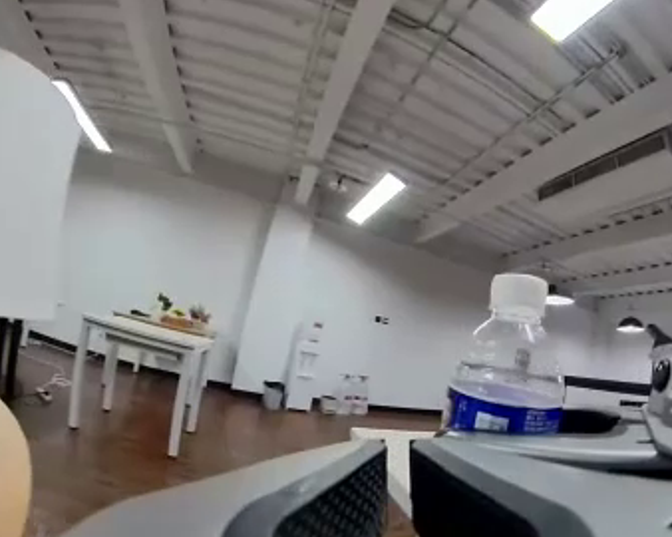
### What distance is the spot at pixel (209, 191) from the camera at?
Roughly 374cm.

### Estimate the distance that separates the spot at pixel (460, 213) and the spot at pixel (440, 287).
Roughly 137cm.

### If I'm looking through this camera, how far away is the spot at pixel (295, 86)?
Roughly 236cm.

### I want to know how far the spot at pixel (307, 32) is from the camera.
Roughly 183cm.

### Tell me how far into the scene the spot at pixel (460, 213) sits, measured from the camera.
Roughly 326cm.

